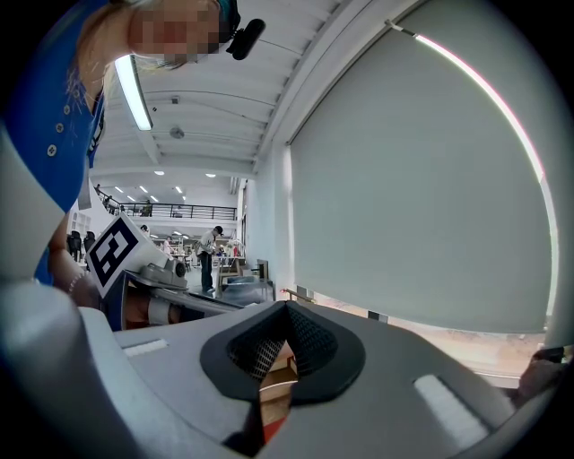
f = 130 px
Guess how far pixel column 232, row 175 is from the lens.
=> 2.37 m
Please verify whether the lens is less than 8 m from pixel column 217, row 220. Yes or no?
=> yes
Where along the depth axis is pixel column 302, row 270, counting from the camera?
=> 1.30 m
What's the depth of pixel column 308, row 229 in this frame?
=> 1.24 m
